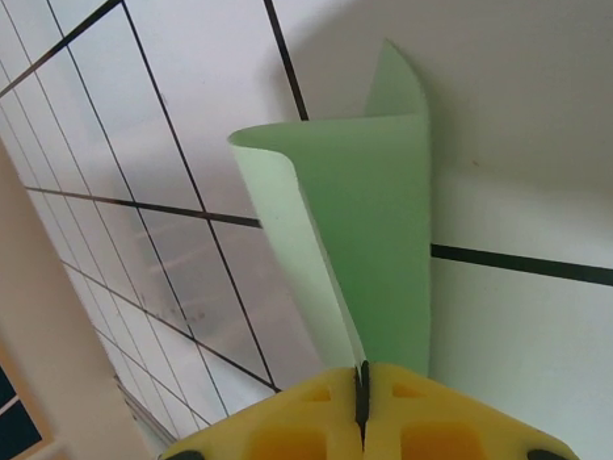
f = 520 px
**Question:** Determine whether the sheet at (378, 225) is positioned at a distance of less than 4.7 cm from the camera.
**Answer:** No

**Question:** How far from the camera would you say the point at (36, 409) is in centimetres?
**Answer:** About 73.2 cm from the camera.

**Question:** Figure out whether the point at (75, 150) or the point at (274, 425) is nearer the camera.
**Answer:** Closer: the point at (274, 425)

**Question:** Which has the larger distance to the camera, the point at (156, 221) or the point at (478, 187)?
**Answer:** My answer is the point at (156, 221).

